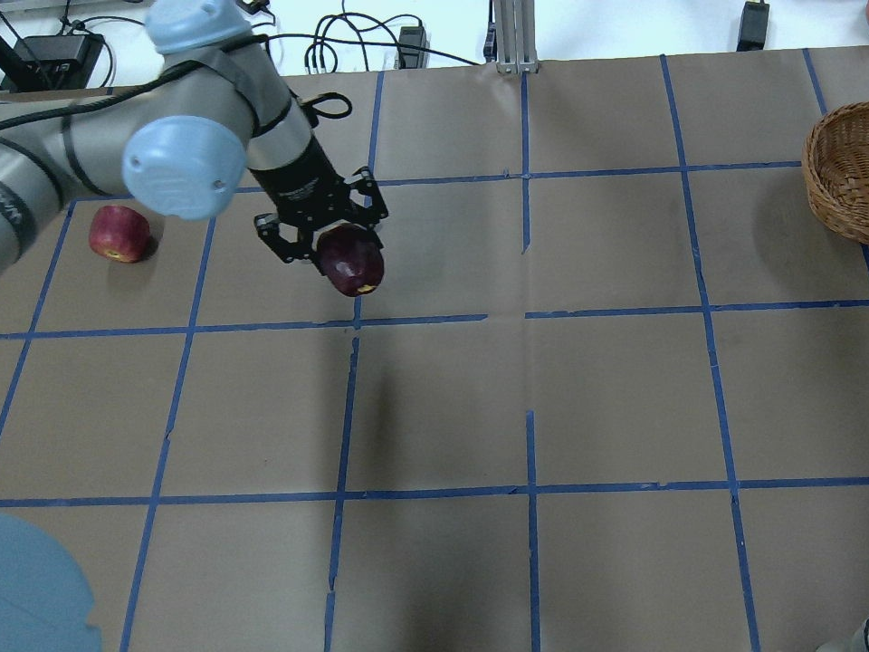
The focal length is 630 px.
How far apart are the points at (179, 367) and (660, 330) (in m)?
0.665
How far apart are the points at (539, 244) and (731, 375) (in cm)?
32.4
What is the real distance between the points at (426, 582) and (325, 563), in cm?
12.6
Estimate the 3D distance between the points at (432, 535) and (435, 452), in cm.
10.1
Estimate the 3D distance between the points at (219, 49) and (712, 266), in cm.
66.7
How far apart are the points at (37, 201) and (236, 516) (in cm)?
47.6
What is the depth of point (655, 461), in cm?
79.3
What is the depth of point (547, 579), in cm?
74.0
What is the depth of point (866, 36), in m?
1.160
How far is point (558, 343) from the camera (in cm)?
86.7
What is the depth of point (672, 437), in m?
0.803
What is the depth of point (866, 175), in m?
0.926
